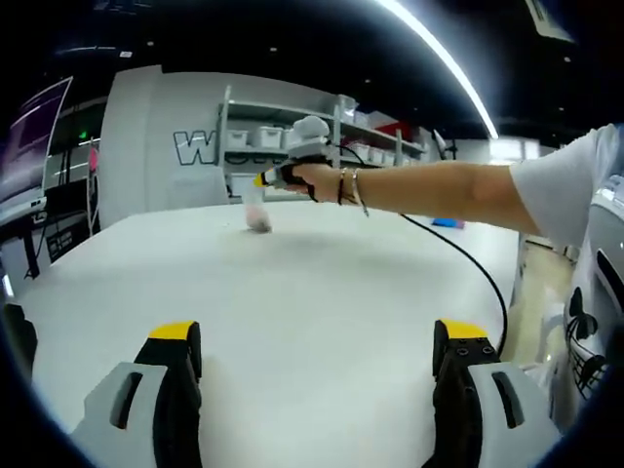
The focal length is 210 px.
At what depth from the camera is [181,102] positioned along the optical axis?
1.900 m

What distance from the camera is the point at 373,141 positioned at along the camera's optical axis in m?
3.459

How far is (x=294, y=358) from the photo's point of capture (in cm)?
12.3

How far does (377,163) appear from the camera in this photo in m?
3.118

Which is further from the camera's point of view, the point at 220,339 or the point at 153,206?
the point at 153,206

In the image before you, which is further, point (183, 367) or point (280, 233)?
point (280, 233)

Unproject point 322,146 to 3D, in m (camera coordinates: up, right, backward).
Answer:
(0.148, 0.011, -0.333)

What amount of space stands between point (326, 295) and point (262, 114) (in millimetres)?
2709

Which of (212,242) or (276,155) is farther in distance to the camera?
(276,155)

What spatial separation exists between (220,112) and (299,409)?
3.072m

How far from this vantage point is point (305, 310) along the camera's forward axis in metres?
0.183

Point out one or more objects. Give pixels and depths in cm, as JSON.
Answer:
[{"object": "desk", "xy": [312, 312], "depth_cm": 17.9}]

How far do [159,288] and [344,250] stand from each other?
0.968 ft

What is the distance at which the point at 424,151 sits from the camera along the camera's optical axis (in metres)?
3.820

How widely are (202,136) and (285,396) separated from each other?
9.620ft

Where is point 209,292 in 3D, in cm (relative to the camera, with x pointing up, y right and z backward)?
(-6.4, -11.5, -19.6)

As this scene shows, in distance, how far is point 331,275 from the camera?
25.9cm

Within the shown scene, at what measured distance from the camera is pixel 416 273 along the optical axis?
26.2 cm
